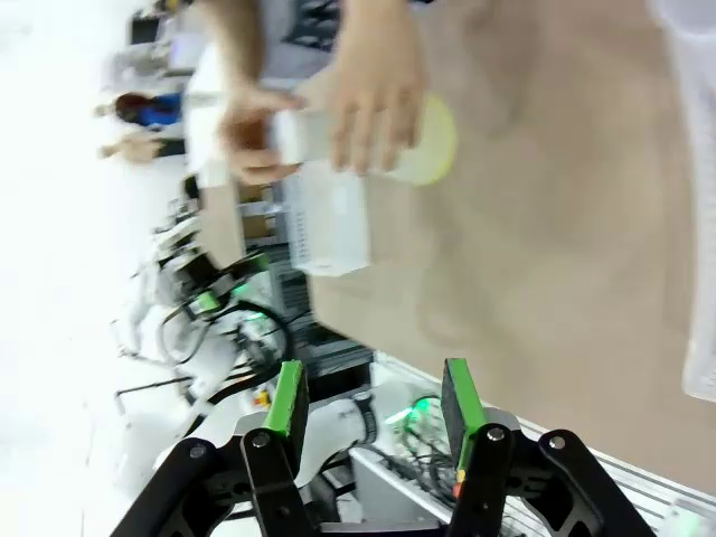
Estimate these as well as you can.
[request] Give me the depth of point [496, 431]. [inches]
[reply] Approximately 4.1 inches.
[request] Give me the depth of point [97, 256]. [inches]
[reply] Approximately 135.2 inches.
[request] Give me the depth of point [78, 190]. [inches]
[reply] Approximately 127.9 inches.
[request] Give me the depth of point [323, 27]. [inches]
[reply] Approximately 79.2 inches.
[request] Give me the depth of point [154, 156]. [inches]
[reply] Approximately 143.5 inches.
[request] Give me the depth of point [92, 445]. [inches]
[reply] Approximately 129.9 inches.
